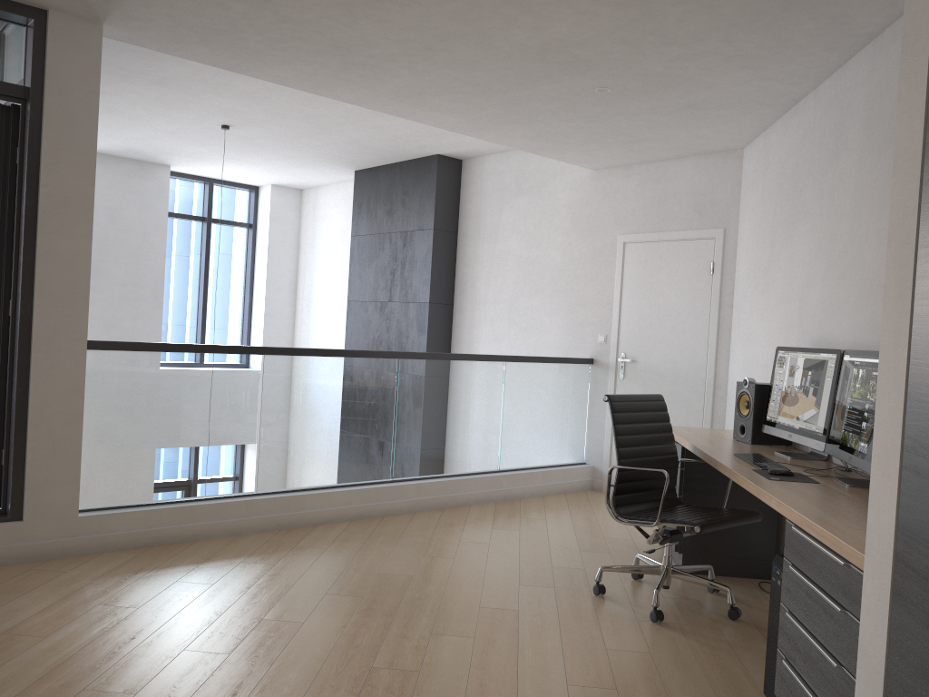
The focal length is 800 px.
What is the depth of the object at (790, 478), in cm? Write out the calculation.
Opposite edges: (757, 473), (816, 480)
Physical size ≈ 24.1 cm
Size in the image = √((816 − 757)² + (480 − 473)²) = 59 px
Depth = focal length × physical size ÷ size in the image = 800 × 24.1 ÷ 59 = 326.8 cm
